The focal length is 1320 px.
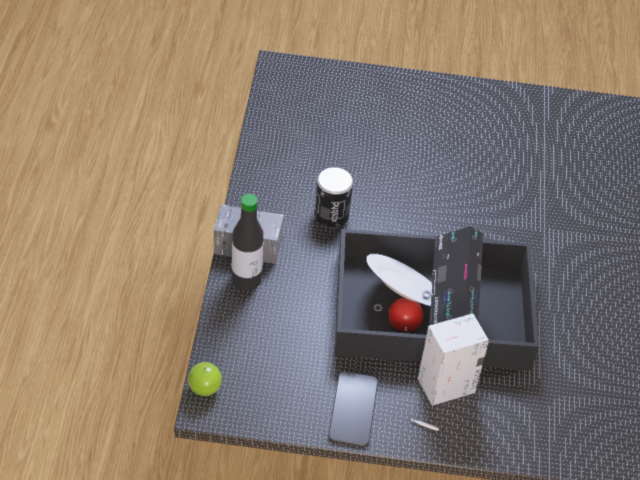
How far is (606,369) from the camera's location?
8.357 ft

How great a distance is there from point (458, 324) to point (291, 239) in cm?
47.7

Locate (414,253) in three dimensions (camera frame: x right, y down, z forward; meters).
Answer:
(0.192, 0.027, 2.678)

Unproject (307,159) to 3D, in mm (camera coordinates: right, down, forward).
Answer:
(-27, -175, 2876)

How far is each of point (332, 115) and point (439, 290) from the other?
626 mm

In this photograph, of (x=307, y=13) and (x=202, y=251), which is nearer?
(x=202, y=251)

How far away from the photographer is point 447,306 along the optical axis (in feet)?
8.15

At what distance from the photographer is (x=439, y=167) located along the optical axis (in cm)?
288.6

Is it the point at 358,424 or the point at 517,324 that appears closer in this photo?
the point at 358,424

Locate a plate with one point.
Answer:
(400, 278)

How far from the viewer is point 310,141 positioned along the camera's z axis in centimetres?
291.4

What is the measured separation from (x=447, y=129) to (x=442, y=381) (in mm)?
754

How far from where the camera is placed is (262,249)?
2.56 m

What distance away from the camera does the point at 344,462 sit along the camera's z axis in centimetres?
341.9

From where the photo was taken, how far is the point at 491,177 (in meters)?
2.88

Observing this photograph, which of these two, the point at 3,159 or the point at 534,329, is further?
the point at 3,159

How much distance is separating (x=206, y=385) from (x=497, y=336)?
0.58 m

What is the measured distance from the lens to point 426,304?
2.51 m
